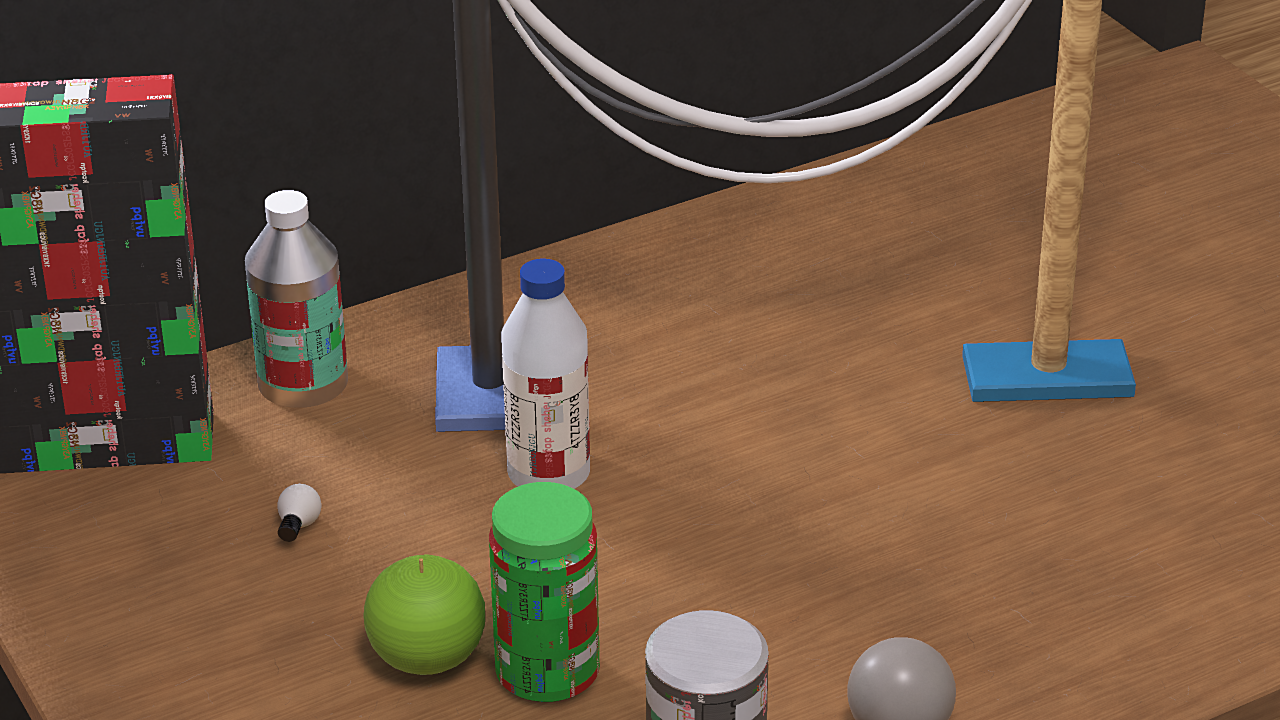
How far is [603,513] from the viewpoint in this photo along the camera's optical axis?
6.633 feet

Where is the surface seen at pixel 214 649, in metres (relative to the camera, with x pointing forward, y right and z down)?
(1.911, -0.280, 0.190)

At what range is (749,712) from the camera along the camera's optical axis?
1740mm

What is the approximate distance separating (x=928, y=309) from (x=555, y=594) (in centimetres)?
52.6

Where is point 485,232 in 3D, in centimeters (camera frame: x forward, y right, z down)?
(203.4, -10.8, -8.9)

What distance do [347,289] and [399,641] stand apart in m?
0.642

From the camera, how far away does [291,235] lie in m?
2.056

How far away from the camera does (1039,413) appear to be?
2110mm

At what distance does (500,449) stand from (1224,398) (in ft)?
1.739

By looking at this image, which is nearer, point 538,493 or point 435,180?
point 538,493

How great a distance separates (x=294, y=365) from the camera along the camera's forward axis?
2.100 meters

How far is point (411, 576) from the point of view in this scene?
185.8cm

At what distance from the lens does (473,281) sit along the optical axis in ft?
6.762

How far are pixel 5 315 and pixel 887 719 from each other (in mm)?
666

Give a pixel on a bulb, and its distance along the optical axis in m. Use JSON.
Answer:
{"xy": [297, 510], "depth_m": 1.990}

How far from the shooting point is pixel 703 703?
5.652 ft

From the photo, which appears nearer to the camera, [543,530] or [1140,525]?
[543,530]

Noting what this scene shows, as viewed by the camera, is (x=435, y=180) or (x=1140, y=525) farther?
(x=435, y=180)
